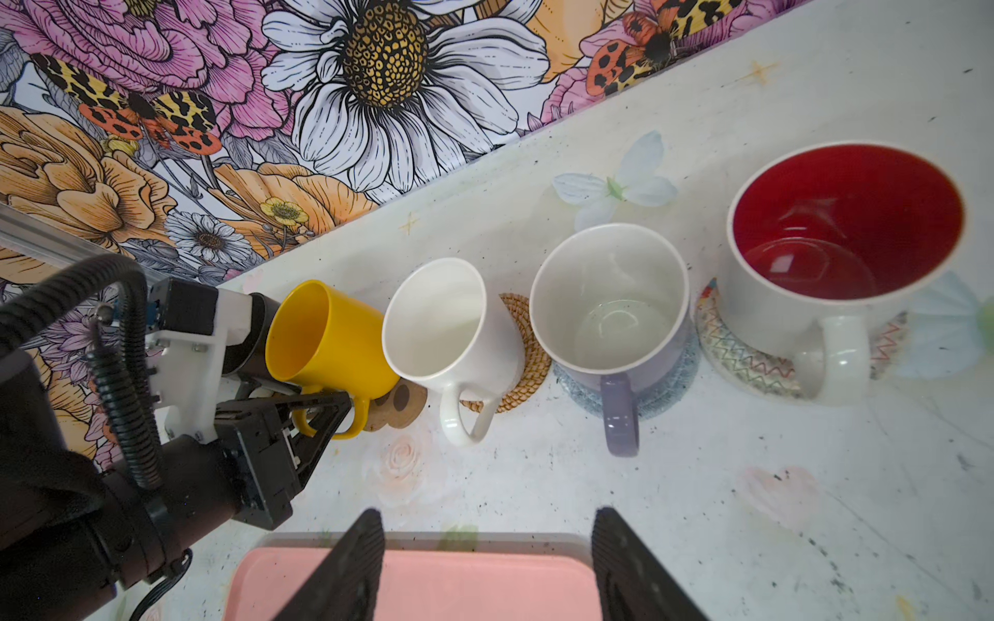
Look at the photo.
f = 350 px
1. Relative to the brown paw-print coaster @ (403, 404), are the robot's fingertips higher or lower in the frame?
lower
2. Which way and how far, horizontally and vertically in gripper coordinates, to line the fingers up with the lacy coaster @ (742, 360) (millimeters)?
right by 169 mm / down by 32 mm
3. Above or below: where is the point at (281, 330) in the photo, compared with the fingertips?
above
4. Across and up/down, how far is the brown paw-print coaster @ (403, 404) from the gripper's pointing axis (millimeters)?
left by 79 mm / down by 128 mm
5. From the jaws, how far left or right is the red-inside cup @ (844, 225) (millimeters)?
right by 203 mm
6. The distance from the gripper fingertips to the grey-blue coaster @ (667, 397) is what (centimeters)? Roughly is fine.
19 cm
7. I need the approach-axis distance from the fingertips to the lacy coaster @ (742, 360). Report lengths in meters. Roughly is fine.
0.13 m
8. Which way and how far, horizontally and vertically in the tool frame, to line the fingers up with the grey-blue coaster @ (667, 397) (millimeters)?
right by 126 mm / down by 60 mm
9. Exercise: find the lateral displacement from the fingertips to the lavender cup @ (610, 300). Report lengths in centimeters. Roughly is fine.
right by 10 cm
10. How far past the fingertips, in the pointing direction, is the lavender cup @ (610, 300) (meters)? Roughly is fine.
0.19 m
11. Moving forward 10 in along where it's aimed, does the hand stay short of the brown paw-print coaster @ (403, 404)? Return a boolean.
false
